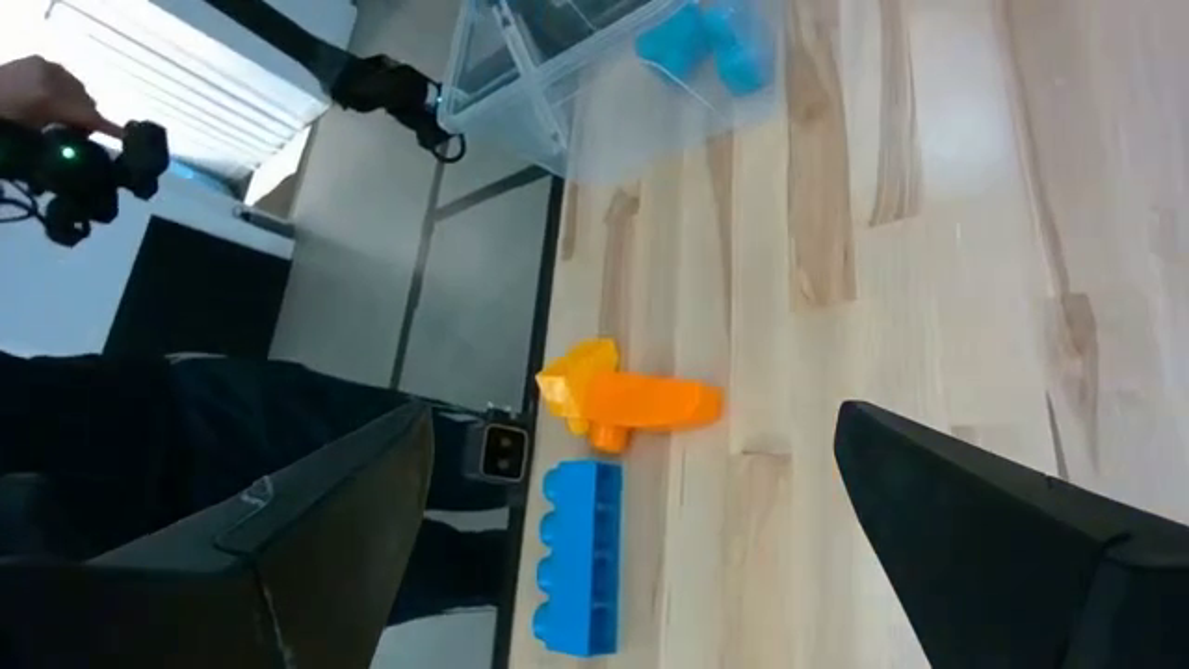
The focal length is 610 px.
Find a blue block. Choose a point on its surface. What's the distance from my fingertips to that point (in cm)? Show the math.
Where the fingertips would meet: pixel (650, 433), depth ≈ 10.9 cm
Blue block: pixel (576, 619), depth ≈ 40.1 cm
Ahead = object depth - fingertip depth = 40.1 - 10.9 = 29.2 cm
Right of the fingertips ≈ -2.0 cm
Down from the fingertips ≈ 17.4 cm
Distance = √(ahead² + right² + down²) = √(29.2² + (-2.0)² + 17.4²) = 34.0 cm
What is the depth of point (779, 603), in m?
0.348
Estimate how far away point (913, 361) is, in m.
0.341
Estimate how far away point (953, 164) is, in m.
0.358
